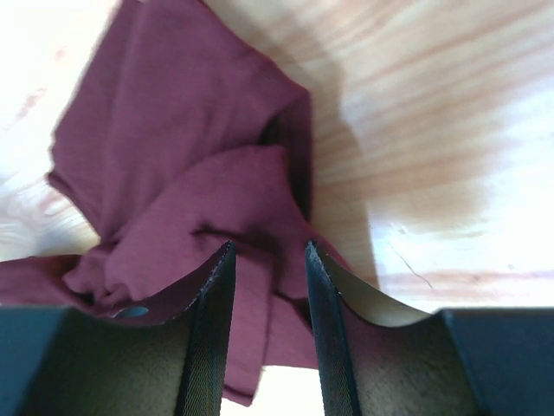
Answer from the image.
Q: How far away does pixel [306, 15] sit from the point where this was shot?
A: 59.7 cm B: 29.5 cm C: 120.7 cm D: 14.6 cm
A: D
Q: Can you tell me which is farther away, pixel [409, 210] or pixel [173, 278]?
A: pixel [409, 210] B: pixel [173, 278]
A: B
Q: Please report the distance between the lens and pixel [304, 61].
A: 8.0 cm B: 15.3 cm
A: B
